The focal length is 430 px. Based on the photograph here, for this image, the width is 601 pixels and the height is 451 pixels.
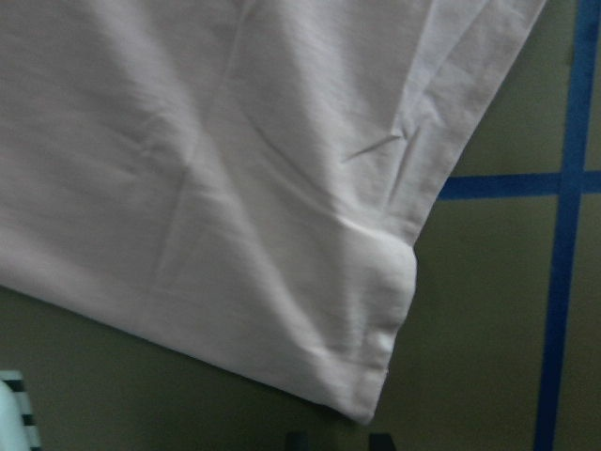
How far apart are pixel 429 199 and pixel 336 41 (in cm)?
7.5

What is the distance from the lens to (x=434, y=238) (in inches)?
7.45

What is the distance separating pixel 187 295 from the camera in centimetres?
19.6

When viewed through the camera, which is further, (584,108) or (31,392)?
(31,392)

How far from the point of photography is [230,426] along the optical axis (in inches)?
8.36

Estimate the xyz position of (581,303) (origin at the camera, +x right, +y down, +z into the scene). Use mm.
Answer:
(126, 36, 195)

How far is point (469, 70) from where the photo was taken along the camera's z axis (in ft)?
0.577

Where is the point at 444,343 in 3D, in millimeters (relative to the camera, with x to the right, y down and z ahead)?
(65, 55, 199)

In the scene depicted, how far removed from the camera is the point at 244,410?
210 mm

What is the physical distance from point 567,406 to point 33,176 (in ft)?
0.870

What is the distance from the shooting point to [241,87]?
0.588 ft

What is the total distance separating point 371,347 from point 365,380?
0.053 feet

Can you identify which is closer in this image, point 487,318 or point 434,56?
point 434,56

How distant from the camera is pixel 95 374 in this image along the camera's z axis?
0.207 m

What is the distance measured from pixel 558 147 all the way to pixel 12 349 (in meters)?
0.261

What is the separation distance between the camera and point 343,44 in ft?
0.567

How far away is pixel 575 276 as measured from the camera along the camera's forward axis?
0.632ft

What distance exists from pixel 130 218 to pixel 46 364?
85 millimetres

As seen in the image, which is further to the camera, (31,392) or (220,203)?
(31,392)

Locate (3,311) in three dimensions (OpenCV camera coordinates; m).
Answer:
(-0.138, 0.040, 0.200)

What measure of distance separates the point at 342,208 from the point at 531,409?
0.134 meters
